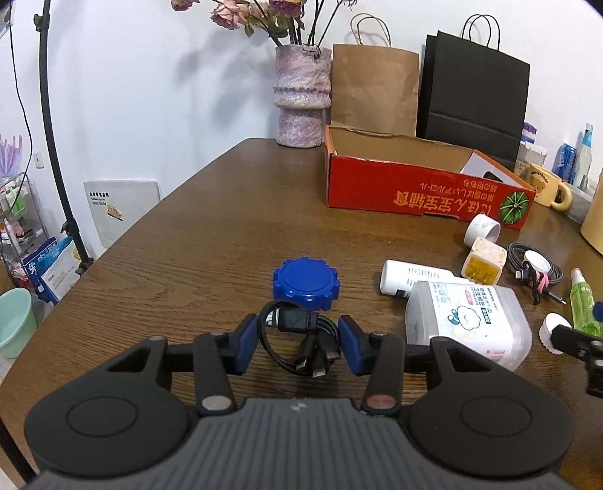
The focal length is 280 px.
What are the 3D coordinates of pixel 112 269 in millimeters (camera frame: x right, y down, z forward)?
(-187, 18, 235)

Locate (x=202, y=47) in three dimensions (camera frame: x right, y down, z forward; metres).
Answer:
(-0.264, -0.549, 0.577)

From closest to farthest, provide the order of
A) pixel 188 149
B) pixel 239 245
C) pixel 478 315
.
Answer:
pixel 478 315, pixel 239 245, pixel 188 149

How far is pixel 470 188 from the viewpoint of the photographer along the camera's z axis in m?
0.313

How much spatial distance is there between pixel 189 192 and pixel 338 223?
0.222m

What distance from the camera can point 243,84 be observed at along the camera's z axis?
631 millimetres

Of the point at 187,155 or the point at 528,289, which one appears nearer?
the point at 528,289

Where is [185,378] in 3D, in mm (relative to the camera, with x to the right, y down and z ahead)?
(-71, 79, 153)

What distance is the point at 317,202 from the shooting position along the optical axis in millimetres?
362

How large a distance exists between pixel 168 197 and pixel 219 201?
8.6 centimetres

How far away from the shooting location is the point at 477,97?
0.454m

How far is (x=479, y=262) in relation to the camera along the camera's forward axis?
0.225 metres

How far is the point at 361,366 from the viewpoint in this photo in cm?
10.0

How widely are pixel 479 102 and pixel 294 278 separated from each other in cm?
58.0

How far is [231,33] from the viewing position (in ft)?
1.808

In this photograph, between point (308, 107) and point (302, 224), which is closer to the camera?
point (302, 224)

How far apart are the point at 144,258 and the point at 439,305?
0.859ft

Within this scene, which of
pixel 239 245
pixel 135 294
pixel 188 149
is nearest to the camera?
pixel 135 294

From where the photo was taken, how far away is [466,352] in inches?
3.20

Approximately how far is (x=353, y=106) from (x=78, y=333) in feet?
2.099

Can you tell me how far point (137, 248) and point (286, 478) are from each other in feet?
0.946

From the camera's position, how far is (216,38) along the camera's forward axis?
561 millimetres
